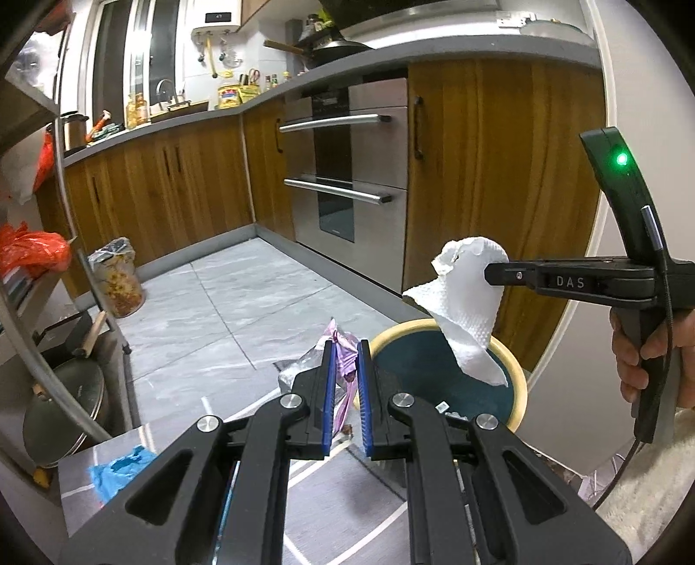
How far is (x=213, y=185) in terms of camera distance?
1253mm

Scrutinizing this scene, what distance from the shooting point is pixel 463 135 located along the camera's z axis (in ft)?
1.46

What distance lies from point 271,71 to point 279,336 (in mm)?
1745

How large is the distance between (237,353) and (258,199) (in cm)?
91.8

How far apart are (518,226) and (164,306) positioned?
4.200ft

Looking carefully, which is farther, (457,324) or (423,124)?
(423,124)

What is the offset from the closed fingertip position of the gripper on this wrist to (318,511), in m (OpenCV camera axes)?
(-0.029, 0.222, 0.090)

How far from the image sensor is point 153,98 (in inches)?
45.27

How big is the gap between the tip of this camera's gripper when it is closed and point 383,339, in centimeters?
30.2

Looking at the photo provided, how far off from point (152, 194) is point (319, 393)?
1.44m

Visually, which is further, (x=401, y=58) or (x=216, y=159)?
(x=216, y=159)

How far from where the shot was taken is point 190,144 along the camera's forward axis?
3.488ft

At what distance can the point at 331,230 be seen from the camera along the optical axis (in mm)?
939

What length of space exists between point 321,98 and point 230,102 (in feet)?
3.45

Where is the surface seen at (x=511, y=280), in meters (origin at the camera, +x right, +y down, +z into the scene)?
(0.133, -0.003, 0.182)

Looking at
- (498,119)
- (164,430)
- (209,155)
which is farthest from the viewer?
(209,155)

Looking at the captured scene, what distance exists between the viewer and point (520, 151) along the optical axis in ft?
1.21

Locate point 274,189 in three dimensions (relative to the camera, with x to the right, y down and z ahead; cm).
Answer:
(-32.4, -44.6, 116.0)

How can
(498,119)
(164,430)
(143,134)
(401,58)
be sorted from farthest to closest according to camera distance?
(143,134) > (401,58) > (498,119) > (164,430)

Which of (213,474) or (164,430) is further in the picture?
(164,430)

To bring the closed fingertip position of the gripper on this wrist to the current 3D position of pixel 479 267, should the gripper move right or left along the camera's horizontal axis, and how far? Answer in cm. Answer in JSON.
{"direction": "right", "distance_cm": 11.6}

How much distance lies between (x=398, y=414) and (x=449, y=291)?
0.621 feet

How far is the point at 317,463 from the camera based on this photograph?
27.6 centimetres

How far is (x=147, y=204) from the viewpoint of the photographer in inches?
40.82

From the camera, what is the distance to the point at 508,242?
1.527 ft

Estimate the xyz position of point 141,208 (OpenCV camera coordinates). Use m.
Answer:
(-1.026, -0.388, 1.021)

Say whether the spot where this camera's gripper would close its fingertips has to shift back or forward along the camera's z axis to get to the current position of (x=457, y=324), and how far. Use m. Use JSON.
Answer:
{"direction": "forward", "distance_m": 0.105}
